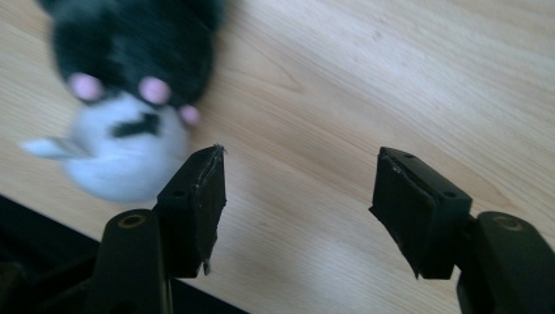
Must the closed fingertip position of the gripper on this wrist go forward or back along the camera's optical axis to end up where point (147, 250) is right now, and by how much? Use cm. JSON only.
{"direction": "back", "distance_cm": 5.2}

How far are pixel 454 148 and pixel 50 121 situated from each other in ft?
0.779

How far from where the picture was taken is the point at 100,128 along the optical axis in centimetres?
9.6

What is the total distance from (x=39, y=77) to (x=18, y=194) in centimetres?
7.0

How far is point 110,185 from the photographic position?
0.323 ft

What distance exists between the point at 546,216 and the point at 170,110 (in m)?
0.223

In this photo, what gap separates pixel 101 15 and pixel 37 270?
0.164m

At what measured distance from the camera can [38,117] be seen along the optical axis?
0.164 metres

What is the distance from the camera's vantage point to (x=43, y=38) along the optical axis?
0.160 metres

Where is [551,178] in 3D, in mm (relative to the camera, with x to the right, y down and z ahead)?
(165, 12, 169)

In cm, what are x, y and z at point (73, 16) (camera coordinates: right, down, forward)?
(-8.1, -5.7, 11.3)

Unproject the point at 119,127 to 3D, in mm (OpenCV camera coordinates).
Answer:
(-54, -10, 97)

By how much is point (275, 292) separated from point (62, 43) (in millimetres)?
165

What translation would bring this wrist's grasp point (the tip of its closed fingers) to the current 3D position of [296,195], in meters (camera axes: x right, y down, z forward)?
(0.003, 0.014, 0.056)

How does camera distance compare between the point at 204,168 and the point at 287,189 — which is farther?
the point at 287,189

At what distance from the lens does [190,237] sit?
0.073 m

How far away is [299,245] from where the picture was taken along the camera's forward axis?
0.560 ft

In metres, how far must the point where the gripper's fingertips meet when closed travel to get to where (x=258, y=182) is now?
0.059

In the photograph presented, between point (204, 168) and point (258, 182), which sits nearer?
point (204, 168)

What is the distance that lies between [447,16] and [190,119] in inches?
6.06

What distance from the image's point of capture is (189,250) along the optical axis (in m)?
0.074

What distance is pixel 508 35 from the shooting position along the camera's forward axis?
16.2 centimetres

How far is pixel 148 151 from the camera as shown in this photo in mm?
99

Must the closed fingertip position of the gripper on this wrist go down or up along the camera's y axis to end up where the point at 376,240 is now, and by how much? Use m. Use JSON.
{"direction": "down", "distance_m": 0.041}

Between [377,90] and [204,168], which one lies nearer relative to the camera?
[204,168]
